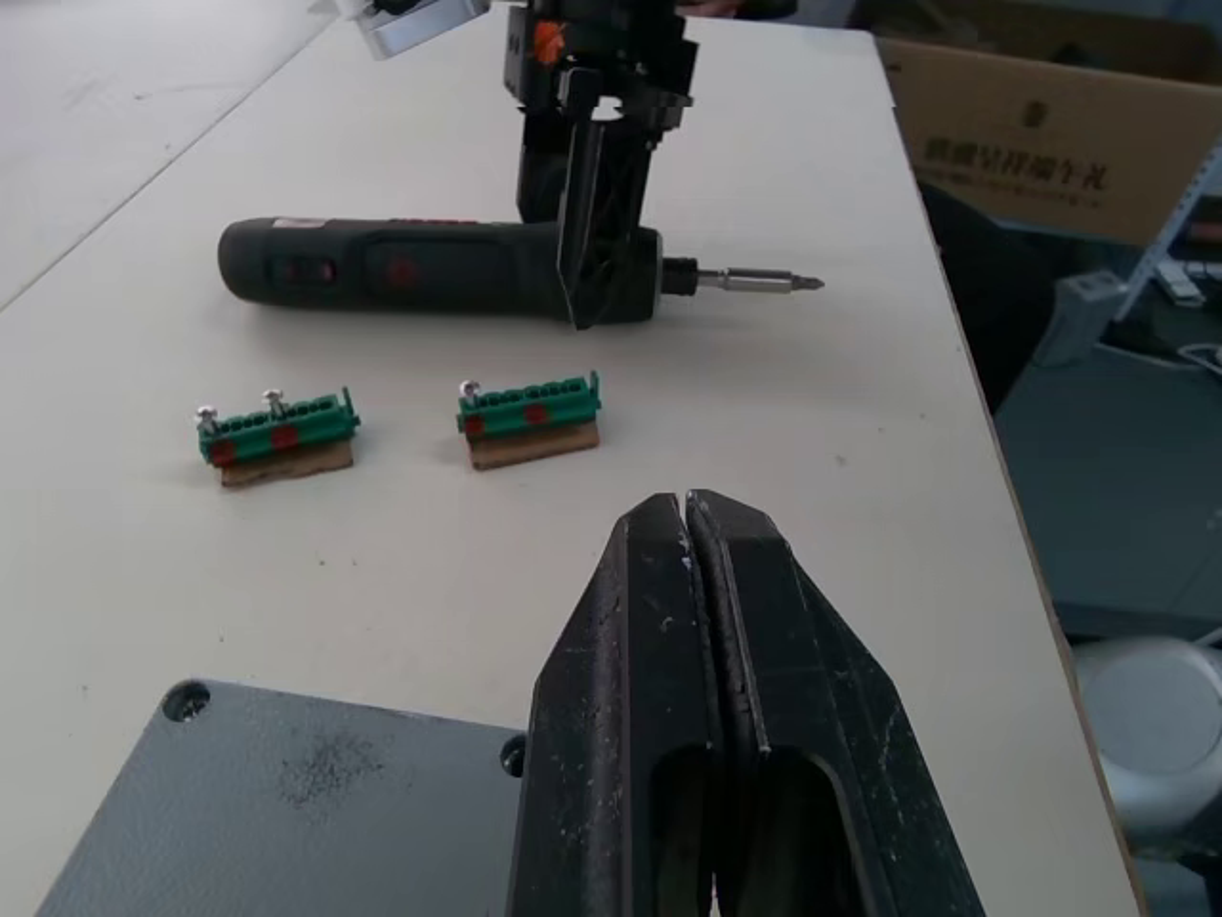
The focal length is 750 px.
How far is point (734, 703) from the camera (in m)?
0.062
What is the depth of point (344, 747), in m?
0.129
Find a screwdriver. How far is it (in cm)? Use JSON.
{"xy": [409, 266], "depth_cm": 27.8}
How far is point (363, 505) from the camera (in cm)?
23.9
